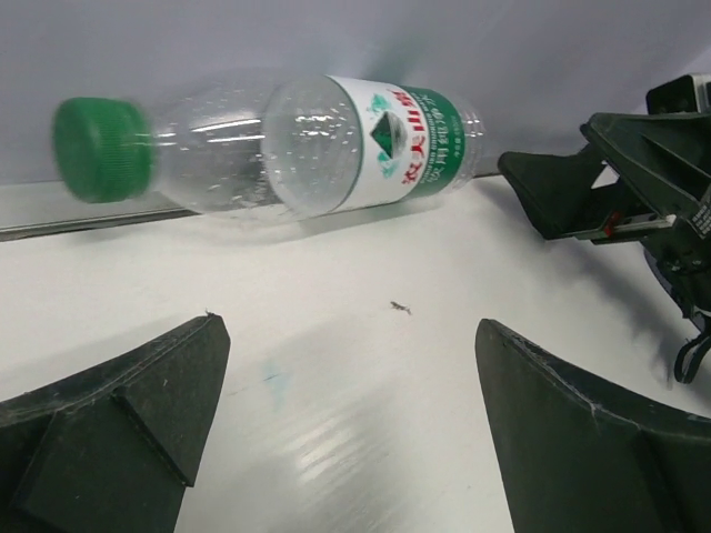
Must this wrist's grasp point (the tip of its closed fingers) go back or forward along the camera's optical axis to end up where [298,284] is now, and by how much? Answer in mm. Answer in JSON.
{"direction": "forward", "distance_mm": 62}

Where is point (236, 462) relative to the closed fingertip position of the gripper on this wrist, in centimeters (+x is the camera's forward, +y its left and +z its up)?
(0.2, 3.6, -4.4)

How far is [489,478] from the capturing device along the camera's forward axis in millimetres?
206

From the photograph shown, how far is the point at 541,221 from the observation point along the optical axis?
1.228 ft

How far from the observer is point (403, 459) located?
18.8cm

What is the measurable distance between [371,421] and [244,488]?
5.9 cm

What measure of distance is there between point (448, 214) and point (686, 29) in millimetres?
409

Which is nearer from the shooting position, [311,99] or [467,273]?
[311,99]

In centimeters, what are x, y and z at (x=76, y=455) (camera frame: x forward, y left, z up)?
(7.4, 4.3, -2.9)

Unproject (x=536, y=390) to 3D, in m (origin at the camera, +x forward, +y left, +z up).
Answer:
(0.094, -0.036, -0.024)

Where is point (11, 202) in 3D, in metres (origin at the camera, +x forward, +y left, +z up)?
(0.173, 0.123, 0.023)

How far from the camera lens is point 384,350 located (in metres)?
0.217

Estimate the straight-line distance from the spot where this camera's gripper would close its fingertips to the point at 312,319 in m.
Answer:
0.057

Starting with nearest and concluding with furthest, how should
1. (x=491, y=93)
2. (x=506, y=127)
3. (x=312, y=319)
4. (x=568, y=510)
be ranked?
1. (x=568, y=510)
2. (x=312, y=319)
3. (x=491, y=93)
4. (x=506, y=127)

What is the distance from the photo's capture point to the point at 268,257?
21.1cm

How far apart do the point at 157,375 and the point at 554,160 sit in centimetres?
34.9

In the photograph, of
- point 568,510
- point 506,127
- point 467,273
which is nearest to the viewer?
point 568,510

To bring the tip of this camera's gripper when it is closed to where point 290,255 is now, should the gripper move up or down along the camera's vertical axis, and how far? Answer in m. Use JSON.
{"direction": "up", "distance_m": 0.023}

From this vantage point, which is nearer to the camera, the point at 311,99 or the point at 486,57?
the point at 311,99

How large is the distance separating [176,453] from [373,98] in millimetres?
165

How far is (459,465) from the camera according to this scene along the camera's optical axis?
7.94 inches

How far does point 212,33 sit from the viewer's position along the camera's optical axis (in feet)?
0.597

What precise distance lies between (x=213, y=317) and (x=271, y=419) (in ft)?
0.158

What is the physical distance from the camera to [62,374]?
0.139m

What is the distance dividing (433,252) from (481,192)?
114mm

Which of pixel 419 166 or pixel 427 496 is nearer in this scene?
pixel 427 496

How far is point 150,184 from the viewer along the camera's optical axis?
146 mm
